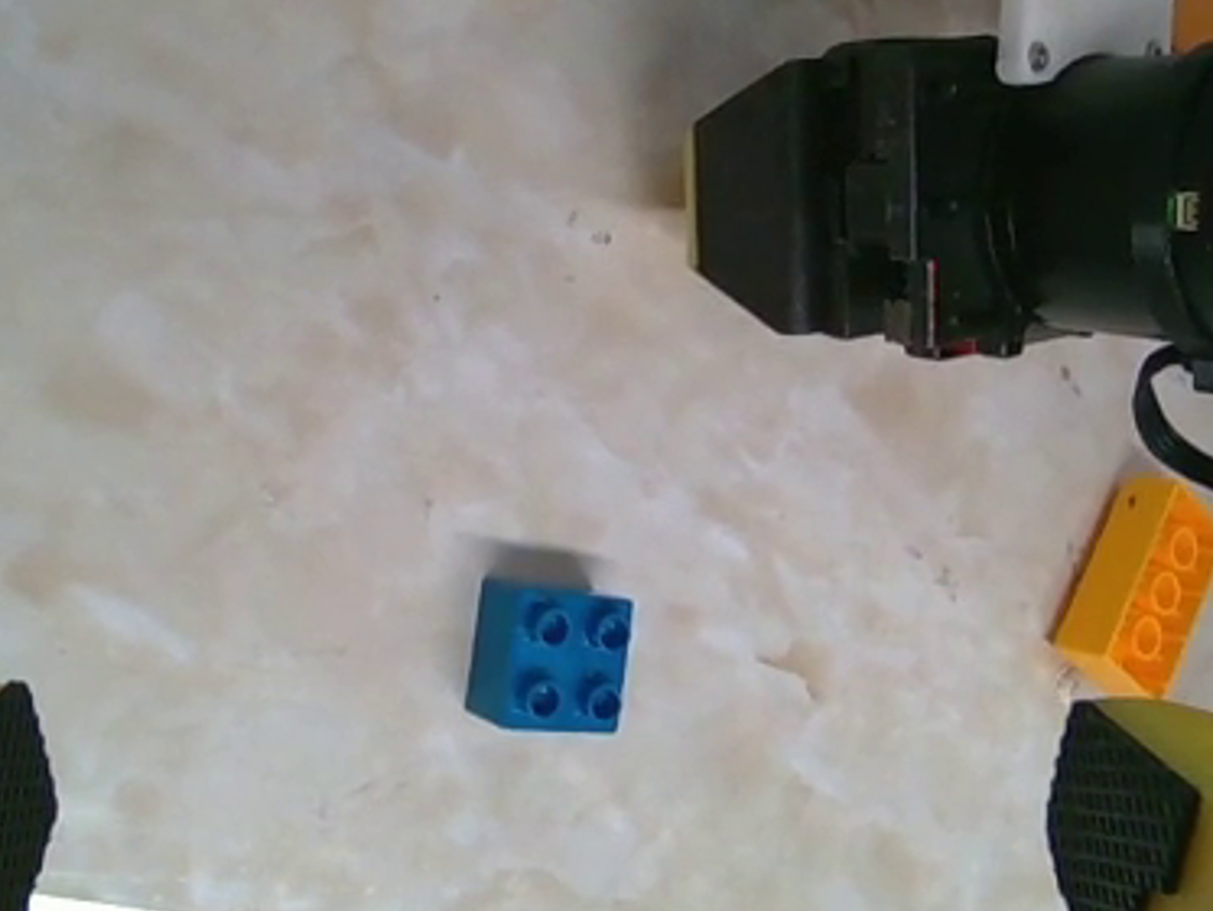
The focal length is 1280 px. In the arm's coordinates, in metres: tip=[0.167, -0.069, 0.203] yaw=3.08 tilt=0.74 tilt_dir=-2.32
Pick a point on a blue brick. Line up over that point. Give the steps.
Blue brick: pixel (551, 649)
Where the gripper would land: (74, 528)
Error right in the image ≈ 0.101 m
Error up in the image ≈ -0.029 m
Image right, in the arm's axes = (cos(yaw), sin(yaw)) = (cos(3.08), sin(3.08)) = (-0.998, 0.062)
Image up, in the arm's axes = (-sin(yaw), cos(yaw)) = (-0.062, -0.998)
Move = error right · image right + error up · image up = 0.101 · (-0.998, 0.062) + (-0.029) · (-0.062, -0.998) = (-0.099, 0.035) m
Target = tip + move = (0.167, -0.069) + (-0.099, 0.035) = (0.068, -0.034) m
Length of the move = √((-0.099)² + 0.035²) = 0.105 m
Already lined up (within 0.02 m)? 0.105 ≥ 0.02, so no
